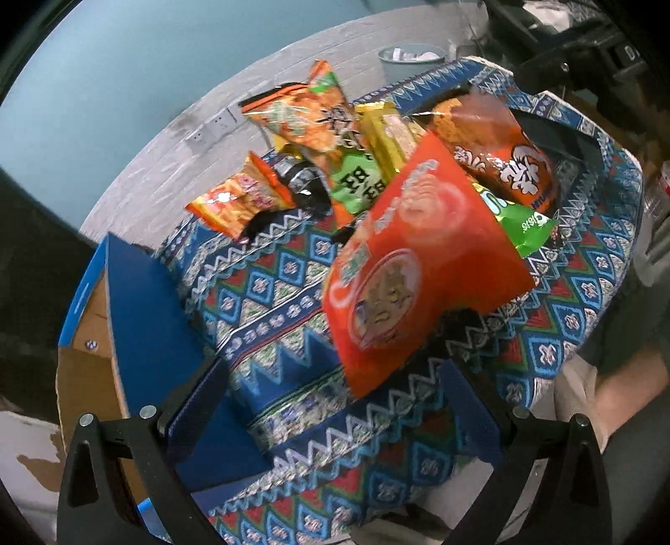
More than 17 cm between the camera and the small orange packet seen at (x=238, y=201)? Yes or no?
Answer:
Yes
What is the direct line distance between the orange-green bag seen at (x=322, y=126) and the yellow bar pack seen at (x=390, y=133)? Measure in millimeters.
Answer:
About 65 mm
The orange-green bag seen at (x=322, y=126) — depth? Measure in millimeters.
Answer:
About 162 mm
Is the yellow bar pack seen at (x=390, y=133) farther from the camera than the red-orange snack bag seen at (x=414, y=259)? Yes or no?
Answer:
Yes
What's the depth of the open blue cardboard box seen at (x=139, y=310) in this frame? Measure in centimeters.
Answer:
About 18.4 cm
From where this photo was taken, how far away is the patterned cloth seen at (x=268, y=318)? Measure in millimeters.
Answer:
About 220 mm
